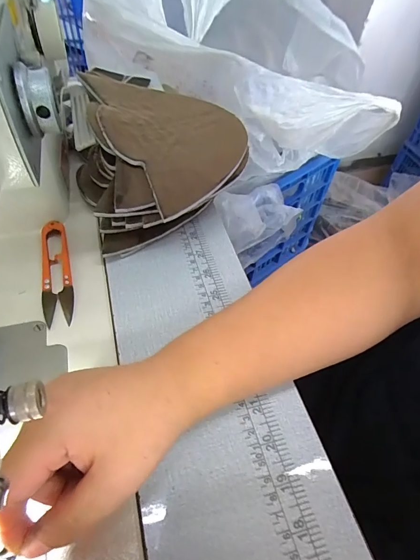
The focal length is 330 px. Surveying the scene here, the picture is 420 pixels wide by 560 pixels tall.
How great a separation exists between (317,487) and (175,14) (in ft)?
2.69

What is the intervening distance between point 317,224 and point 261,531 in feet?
3.56

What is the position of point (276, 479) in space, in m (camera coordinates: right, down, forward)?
(0.042, 0.128, 0.205)

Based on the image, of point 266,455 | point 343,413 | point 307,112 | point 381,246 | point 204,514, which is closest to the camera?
point 204,514

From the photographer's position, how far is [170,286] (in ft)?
0.97

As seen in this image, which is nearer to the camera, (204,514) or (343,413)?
(204,514)

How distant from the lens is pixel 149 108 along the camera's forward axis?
364 mm

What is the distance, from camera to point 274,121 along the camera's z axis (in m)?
0.52

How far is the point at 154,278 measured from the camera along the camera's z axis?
0.30 metres

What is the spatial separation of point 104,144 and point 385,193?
1228 mm

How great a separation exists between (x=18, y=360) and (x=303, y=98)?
0.53 metres

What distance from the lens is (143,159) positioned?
0.31m

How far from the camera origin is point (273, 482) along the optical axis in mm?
203

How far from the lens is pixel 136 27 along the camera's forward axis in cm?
55.6

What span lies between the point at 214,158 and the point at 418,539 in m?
0.40

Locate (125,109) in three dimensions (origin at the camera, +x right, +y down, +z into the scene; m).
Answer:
(-0.088, -0.173, 0.351)

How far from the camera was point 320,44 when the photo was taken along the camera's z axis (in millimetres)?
706

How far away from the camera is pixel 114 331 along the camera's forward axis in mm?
264

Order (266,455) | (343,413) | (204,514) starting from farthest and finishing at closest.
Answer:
(343,413) > (266,455) > (204,514)

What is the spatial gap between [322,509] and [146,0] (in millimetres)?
711

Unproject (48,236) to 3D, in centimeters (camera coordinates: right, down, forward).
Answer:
(-15.8, -4.2, 31.9)

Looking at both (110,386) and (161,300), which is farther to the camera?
(161,300)
